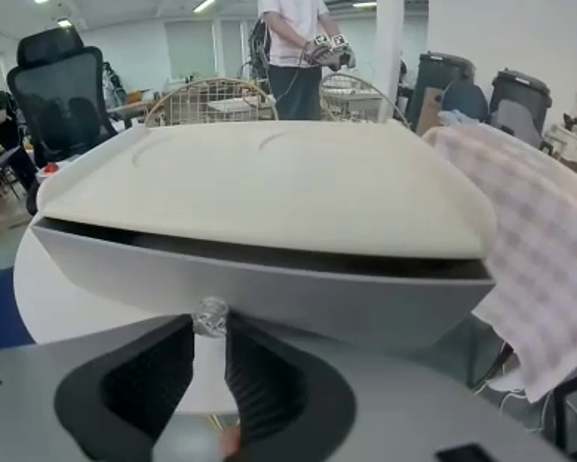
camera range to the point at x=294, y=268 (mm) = 94
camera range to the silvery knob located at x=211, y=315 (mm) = 100
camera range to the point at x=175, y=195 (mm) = 95
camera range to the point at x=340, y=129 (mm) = 160
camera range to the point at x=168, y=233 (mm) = 91
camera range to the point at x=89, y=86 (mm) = 677
